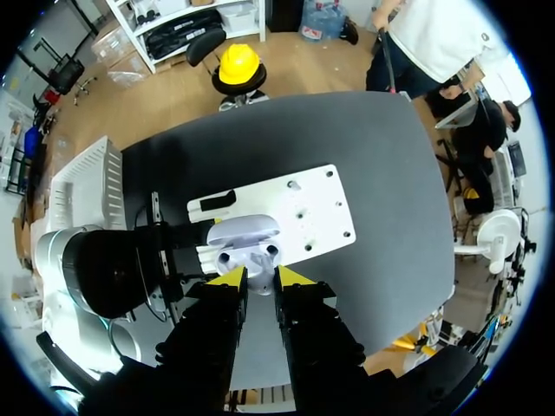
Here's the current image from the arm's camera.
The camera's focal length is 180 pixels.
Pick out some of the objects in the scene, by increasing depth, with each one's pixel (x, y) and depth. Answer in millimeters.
- white rectangular board: [310, 209]; 332 mm
- yellow hard hat: [239, 62]; 732 mm
- cardboard box: [167, 64]; 1233 mm

